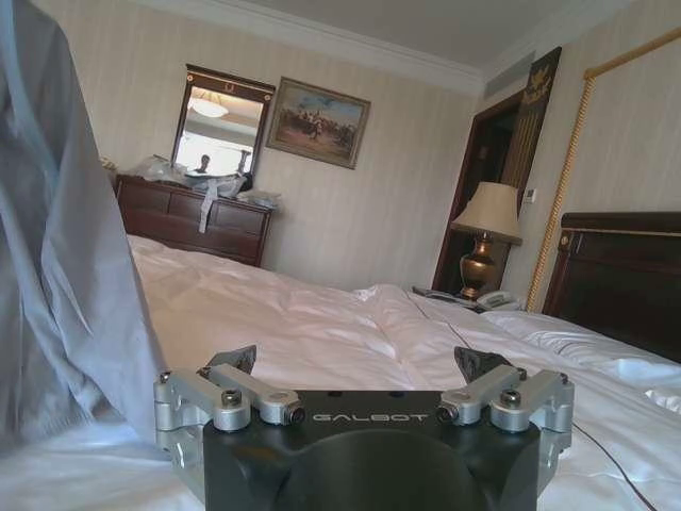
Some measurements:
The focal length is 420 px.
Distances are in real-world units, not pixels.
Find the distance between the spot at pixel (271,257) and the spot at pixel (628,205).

8.9 ft

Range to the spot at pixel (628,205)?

5.9 ft

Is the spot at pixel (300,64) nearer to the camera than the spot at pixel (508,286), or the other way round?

the spot at pixel (508,286)

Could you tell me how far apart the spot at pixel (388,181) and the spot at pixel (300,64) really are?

4.2 ft

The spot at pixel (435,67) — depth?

12.3 ft

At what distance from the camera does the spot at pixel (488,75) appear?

12.0 ft

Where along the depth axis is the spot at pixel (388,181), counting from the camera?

12.5 ft

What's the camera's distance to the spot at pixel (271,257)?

12.4 ft

